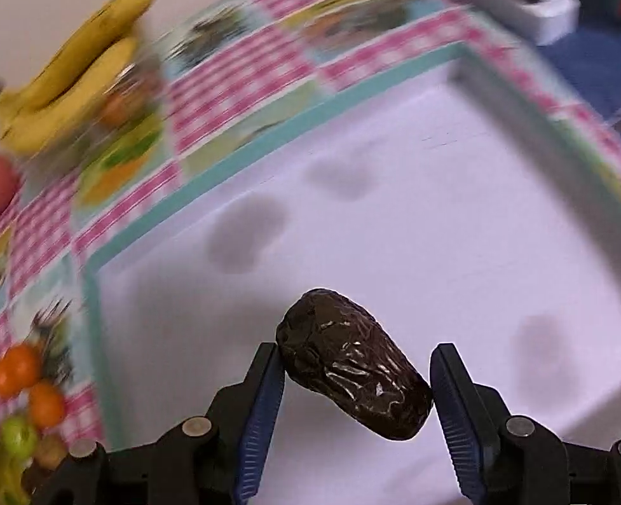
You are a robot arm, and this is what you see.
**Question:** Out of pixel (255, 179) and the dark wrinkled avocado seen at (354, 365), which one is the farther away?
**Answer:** It's pixel (255, 179).

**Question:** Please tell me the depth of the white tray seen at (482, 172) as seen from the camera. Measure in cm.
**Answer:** Somewhere near 19.5 cm.

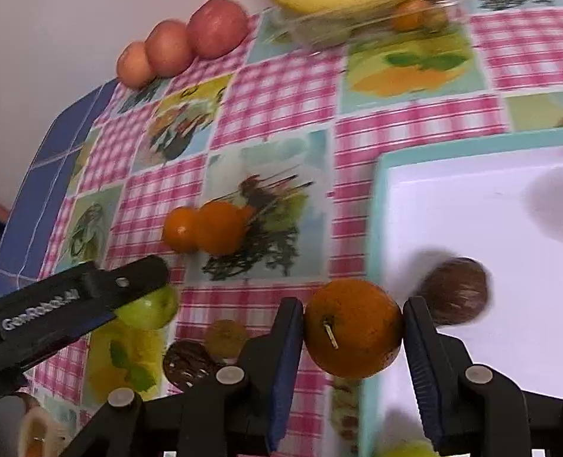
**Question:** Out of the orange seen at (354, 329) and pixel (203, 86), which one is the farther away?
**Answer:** It's pixel (203, 86).

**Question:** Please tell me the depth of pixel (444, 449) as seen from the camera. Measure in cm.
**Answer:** Somewhere near 6.1 cm.

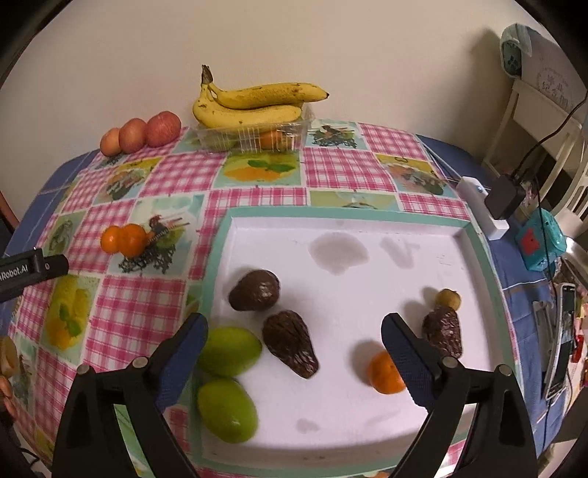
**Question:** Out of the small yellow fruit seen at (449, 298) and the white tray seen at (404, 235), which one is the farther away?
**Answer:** It's the white tray.

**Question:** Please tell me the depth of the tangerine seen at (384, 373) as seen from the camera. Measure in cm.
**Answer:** Somewhere near 13.4 cm.

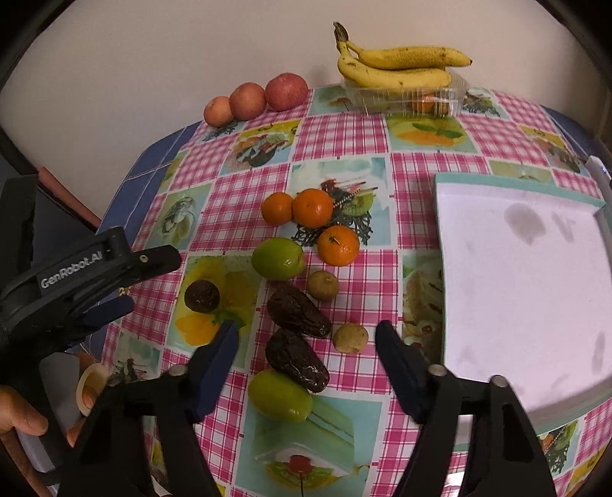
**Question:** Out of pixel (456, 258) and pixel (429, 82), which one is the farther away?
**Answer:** It's pixel (429, 82).

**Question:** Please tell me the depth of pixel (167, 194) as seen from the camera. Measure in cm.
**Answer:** Somewhere near 35.9 cm.

